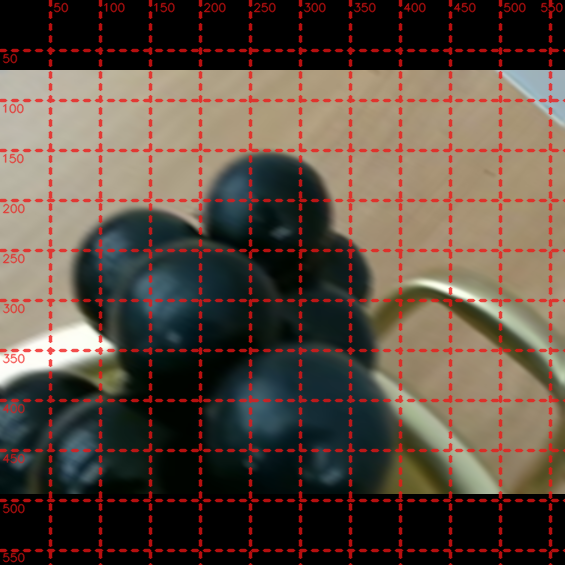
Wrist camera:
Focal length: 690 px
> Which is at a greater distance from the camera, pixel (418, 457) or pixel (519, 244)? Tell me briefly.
Farther: pixel (519, 244)
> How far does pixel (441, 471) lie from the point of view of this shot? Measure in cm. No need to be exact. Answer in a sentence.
That's 14 centimetres.
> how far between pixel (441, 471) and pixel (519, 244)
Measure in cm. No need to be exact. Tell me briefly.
About 12 centimetres.
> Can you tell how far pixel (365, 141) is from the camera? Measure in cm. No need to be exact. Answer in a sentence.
I'd estimate 25 centimetres.
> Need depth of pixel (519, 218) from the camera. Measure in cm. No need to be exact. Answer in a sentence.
The camera is 24 centimetres from pixel (519, 218).
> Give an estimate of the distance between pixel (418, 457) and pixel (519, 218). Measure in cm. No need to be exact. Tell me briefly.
Roughly 12 centimetres in a straight line.
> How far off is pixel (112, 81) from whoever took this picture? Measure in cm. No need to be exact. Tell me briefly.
Looks like 27 centimetres.
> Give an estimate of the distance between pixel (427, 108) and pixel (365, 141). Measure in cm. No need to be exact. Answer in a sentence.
I get 3 centimetres.
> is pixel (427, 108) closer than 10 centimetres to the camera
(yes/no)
No.
